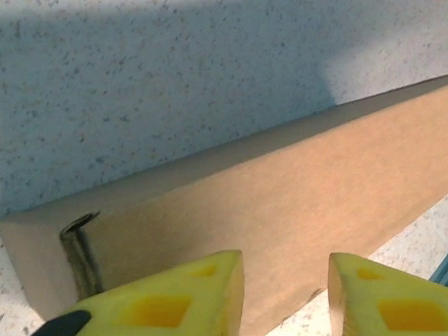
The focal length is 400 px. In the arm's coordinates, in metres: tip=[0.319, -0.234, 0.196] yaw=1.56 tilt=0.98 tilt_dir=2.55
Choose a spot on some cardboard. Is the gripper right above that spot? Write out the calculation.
Cardboard: at (319, 184)
Spot straight below the gripper: (86, 256)
Error right in the picture ≈ 0.034 m
Error up in the picture ≈ 0.026 m
Picture right, in the arm's axes = (cos(yaw), sin(yaw)) = (cos(1.56), sin(1.56)) = (0.011, 1.000)
Picture up, in the arm's axes = (-sin(yaw), cos(yaw)) = (-1.000, 0.011)
Move = error right · picture right + error up · picture up = 0.034 · (0.011, 1.000) + 0.026 · (-1.000, 0.011) = (-0.026, 0.034) m
New position = tip + move = (0.319, -0.234) + (-0.026, 0.034) = (0.293, -0.200) m
Distance to move = √((-0.026)² + 0.034²) = 0.043 m
Lined up (within 0.02 m)? 0.043 ≥ 0.02, so no
